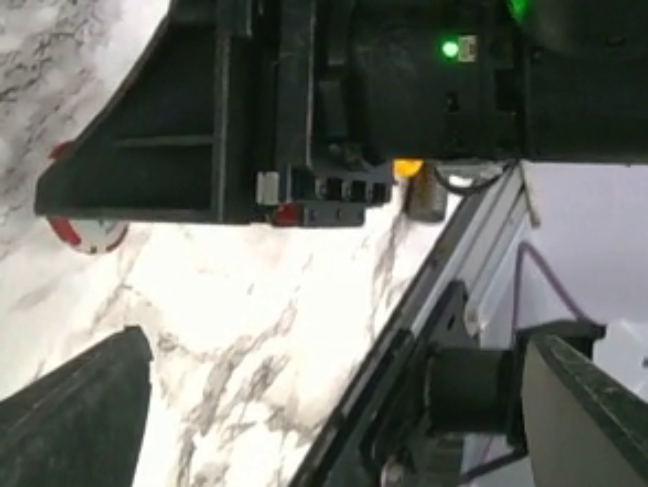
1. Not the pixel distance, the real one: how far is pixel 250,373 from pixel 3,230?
6.6 inches
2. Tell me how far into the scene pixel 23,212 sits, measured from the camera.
12.8 inches
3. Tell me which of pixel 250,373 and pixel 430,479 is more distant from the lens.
pixel 430,479
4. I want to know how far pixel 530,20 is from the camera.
7.9 inches
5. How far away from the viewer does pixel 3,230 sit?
12.5 inches
